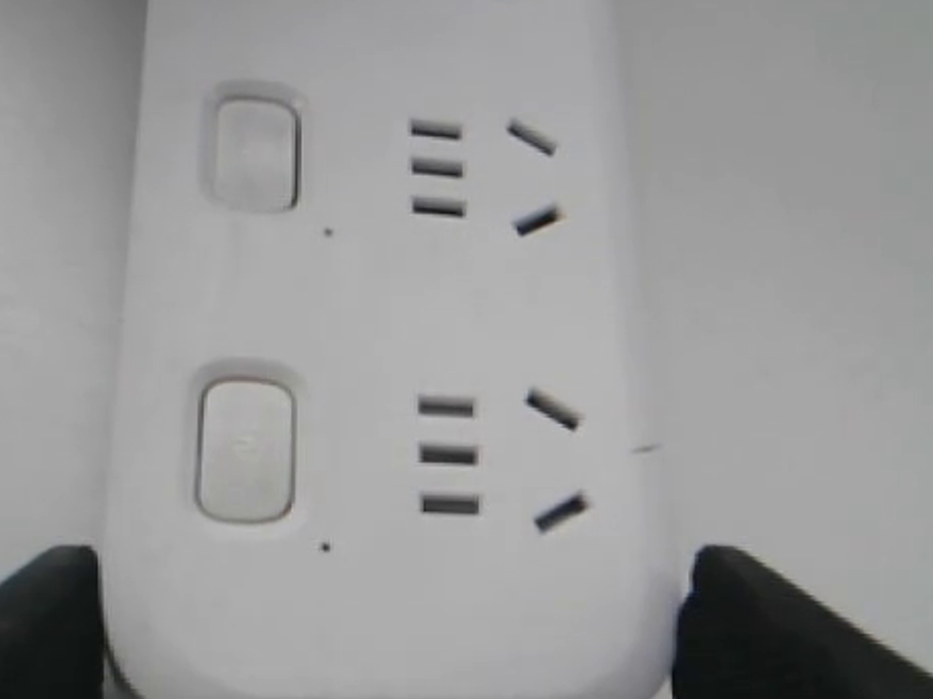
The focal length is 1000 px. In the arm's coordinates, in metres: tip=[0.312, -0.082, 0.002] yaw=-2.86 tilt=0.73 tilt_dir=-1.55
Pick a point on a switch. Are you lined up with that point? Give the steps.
Switch: at (245, 445)
Spot straight below the gripper: (401, 660)
Offset right in the image: about -0.022 m
Offset up in the image: about 0.021 m
Image right, in the arm's axes = (cos(yaw), sin(yaw)) = (cos(-2.86), sin(-2.86)) = (-0.961, -0.278)
Image up, in the arm's axes = (-sin(yaw), cos(yaw)) = (0.278, -0.961)
Move = offset right * image right + offset up * image up = -0.022 * (-0.961, -0.278) + 0.021 * (0.278, -0.961) = (0.027, -0.014) m
Target = tip + move = (0.312, -0.082) + (0.027, -0.014) = (0.339, -0.096) m
Distance to move = sqrt(0.027^2 + (-0.014)^2) = 0.030 m
Lined up (within 0.02 m)? 0.030 >= 0.02, so no
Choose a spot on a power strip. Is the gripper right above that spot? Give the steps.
Power strip: at (392, 602)
Spot straight below the gripper: (401, 660)
Offset right in the image: about -0.006 m
Offset up in the image: about 0.005 m
Image right, in the arm's axes = (cos(yaw), sin(yaw)) = (cos(-2.86), sin(-2.86)) = (-0.961, -0.278)
Image up, in the arm's axes = (-sin(yaw), cos(yaw)) = (0.278, -0.961)
Move = offset right * image right + offset up * image up = -0.006 * (-0.961, -0.278) + 0.005 * (0.278, -0.961) = (0.007, -0.003) m
Target = tip + move = (0.312, -0.082) + (0.007, -0.003) = (0.319, -0.085) m
Distance to move = sqrt(0.007^2 + (-0.003)^2) = 0.008 m
Lined up (within 0.02 m)? 0.008 < 0.02, so yes
